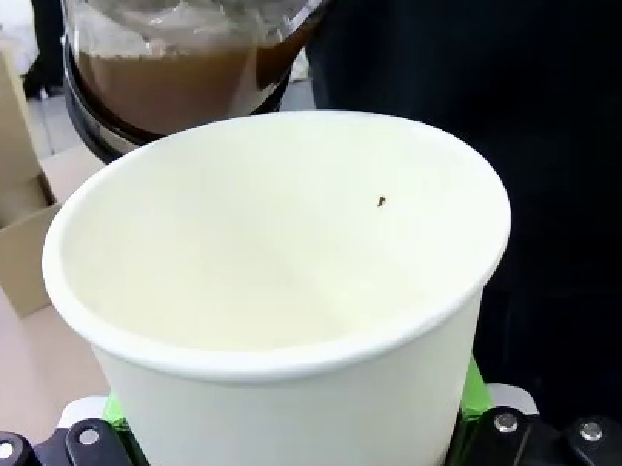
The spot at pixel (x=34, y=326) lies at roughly 0.461 meters from the camera.
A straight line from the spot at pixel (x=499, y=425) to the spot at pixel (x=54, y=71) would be 4.836 meters long.
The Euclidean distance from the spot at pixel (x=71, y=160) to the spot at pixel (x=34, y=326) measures 0.392 meters.
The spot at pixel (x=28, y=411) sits 0.375 meters from the camera.
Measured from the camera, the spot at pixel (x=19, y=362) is 0.424 meters away.
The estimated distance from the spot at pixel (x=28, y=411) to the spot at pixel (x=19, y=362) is 0.064 meters.
